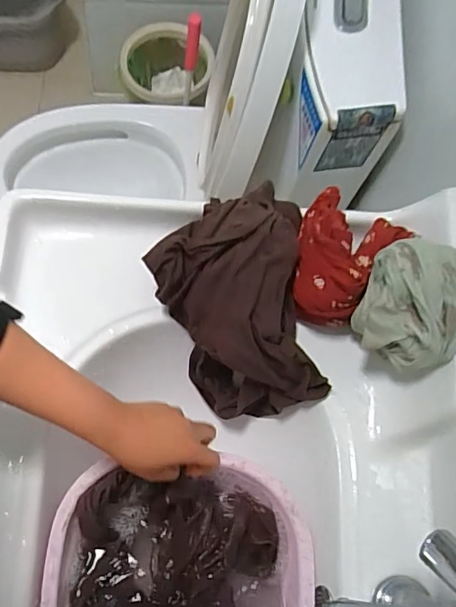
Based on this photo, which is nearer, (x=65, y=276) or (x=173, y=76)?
(x=65, y=276)

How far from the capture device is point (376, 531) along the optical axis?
494mm

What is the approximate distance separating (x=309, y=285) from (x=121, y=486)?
0.275 metres

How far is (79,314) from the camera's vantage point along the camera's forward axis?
0.521 m

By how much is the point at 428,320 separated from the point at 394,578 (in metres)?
0.247

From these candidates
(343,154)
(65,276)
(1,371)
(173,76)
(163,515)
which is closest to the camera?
(1,371)

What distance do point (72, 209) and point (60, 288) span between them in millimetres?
85

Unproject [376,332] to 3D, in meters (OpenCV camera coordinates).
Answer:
(0.132, 0.033, 0.484)

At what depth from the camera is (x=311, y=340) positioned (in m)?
0.557

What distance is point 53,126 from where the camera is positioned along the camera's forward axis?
3.559ft

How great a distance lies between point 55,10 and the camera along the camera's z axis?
147.4cm

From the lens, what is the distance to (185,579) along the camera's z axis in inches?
17.83

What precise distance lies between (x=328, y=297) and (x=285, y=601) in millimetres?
308

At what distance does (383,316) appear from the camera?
18.92 inches

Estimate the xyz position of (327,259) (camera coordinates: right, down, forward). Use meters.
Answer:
(0.090, -0.035, 0.510)

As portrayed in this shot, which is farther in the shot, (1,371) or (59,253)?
(59,253)

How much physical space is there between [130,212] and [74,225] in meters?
0.062

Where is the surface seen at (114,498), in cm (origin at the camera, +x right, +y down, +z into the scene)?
(-11.5, 19.7, 45.6)

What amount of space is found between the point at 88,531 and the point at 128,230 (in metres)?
0.327

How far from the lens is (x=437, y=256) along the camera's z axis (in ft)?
1.582

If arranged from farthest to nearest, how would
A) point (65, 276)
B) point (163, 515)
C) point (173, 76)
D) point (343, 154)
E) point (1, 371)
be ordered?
point (173, 76) → point (343, 154) → point (65, 276) → point (163, 515) → point (1, 371)

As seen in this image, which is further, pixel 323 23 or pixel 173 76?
pixel 173 76

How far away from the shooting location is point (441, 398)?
0.498 m
